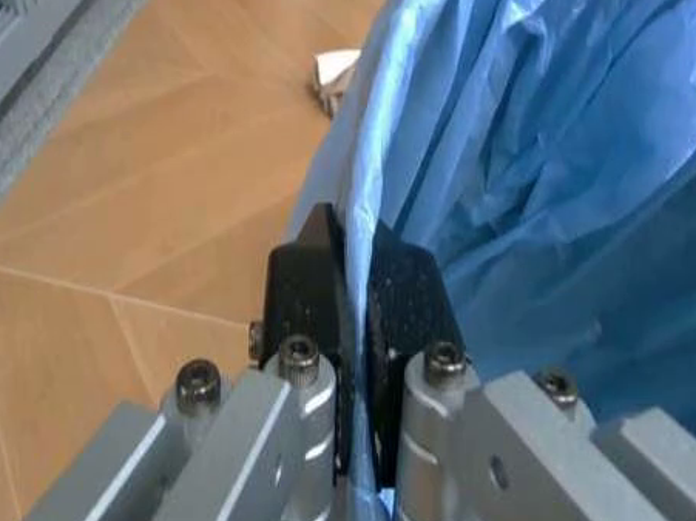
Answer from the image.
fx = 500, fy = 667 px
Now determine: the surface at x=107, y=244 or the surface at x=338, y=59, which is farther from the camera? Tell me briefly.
The surface at x=338, y=59, by depth.

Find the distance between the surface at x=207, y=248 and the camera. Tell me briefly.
64.2 centimeters or so.

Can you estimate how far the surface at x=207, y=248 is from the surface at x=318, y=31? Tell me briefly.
About 48.9 centimeters apart.

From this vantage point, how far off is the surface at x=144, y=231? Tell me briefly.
I'd say 64.5 centimeters.

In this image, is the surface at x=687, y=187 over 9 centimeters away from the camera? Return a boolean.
true

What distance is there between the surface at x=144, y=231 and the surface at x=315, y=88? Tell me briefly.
Roughly 36.7 centimeters in a straight line.

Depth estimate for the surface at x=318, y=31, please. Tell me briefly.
The surface at x=318, y=31 sits about 98.0 centimeters away.

